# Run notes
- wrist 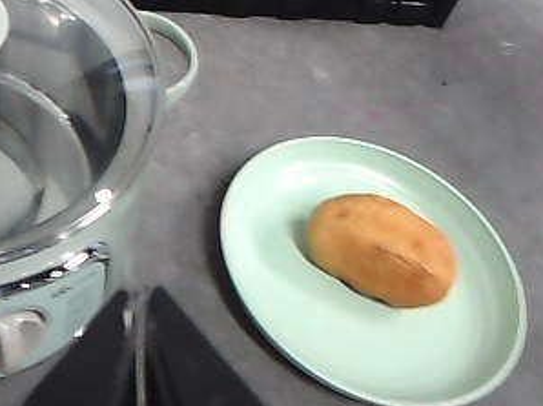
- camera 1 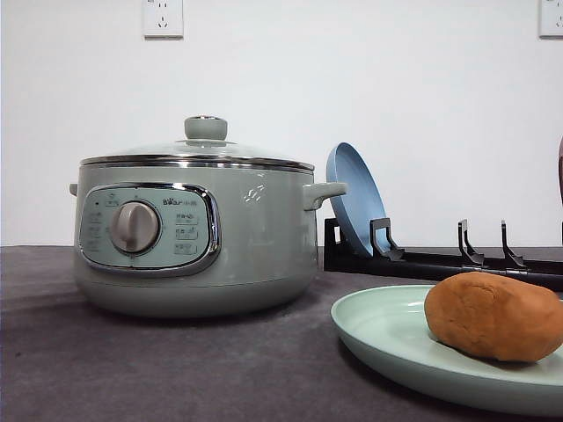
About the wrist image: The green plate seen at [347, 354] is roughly 0.205 meters across.
